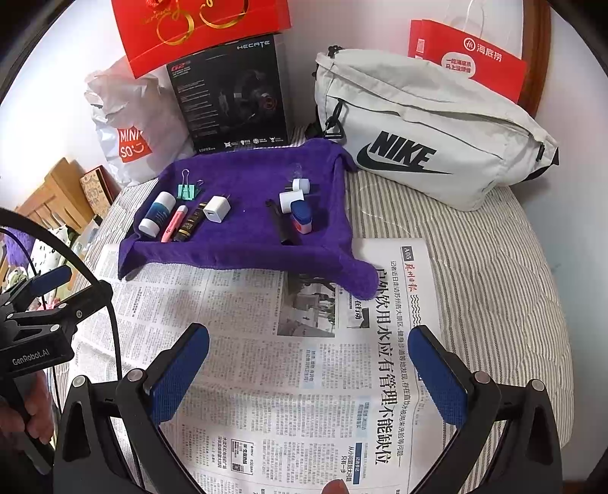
**What's the distance between the surface at column 353, row 309 and the surface at column 209, row 179, in inches?**
13.2 in.

**Quick one: depth of the surface at column 265, row 221, in inches?**
12.3 in.

**Please identify which of the surface at column 479, row 184 and the surface at column 209, row 179 is nearest the camera.**
The surface at column 479, row 184.

**camera to the surface at column 253, row 260 distance pls
Measure in inches.**
10.2 in.

**Can you tell me which is farther away, the surface at column 353, row 309 or the surface at column 323, row 129?**
The surface at column 323, row 129.

**What is the depth value of the surface at column 328, row 184, in inches?**
13.5 in.

**How far apart are the surface at column 323, row 129 and the surface at column 265, row 221 in real space, point to point, in inches?**
7.4 in.

